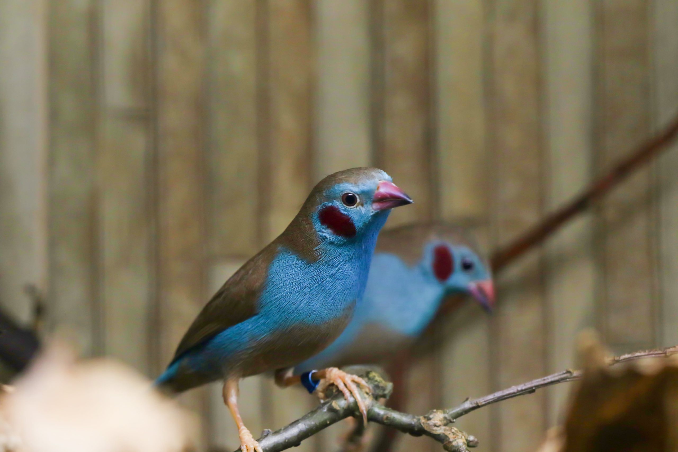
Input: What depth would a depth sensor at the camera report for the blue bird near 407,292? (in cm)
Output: About 31.6 centimeters.
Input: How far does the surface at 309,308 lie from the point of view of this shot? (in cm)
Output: About 16.9 centimeters.
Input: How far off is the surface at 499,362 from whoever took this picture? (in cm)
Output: About 39.8 centimeters.
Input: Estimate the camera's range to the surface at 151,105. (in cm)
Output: About 38.2 centimeters.
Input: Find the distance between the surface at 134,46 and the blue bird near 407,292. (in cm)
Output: About 13.8 centimeters.
